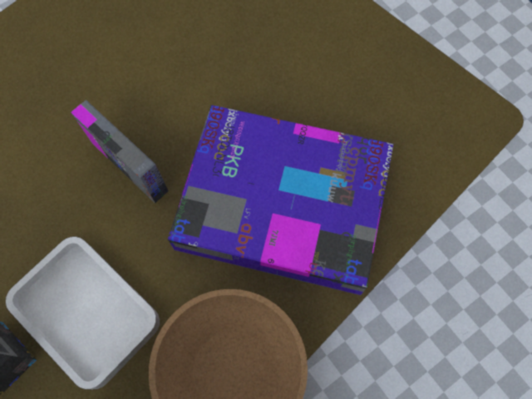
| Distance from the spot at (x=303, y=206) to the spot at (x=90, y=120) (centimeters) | 13.5 |
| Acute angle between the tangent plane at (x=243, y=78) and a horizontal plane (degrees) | 0 |
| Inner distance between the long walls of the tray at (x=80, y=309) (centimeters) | 4.9 |
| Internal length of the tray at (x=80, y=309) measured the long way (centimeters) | 7.0 |
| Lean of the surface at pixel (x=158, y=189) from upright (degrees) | 0 |
